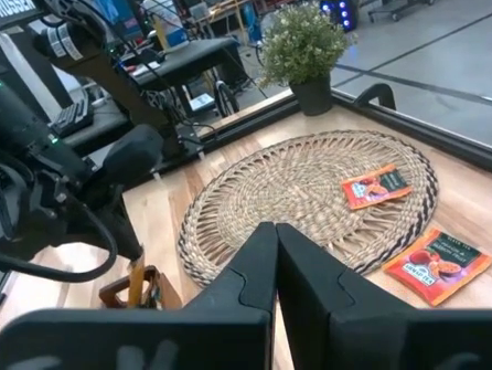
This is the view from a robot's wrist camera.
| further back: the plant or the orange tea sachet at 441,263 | plant |
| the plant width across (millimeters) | 140 |
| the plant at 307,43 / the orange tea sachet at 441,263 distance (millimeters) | 454 |
